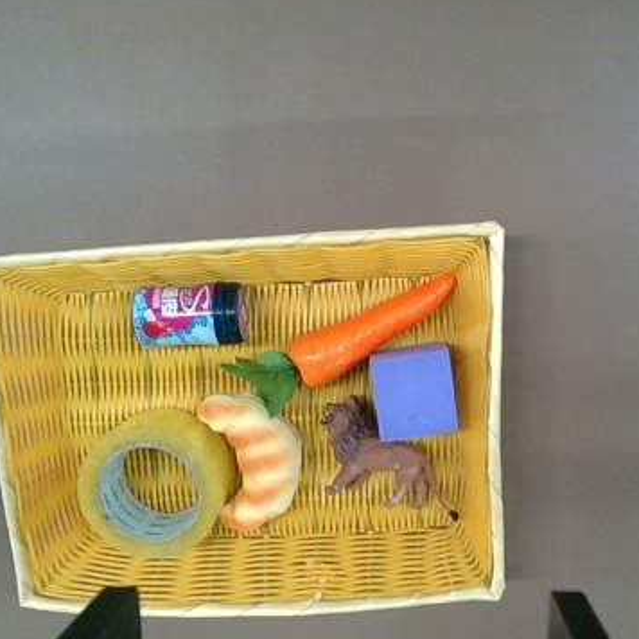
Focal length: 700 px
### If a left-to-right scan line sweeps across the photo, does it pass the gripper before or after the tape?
after

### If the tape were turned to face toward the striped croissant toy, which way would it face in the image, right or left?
right

